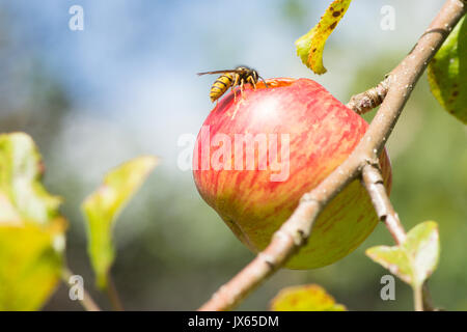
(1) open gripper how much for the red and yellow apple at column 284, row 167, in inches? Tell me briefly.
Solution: My estimate is 2.4 inches.
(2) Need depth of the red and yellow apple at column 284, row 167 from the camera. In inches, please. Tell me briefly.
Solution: I'd estimate 9.5 inches.
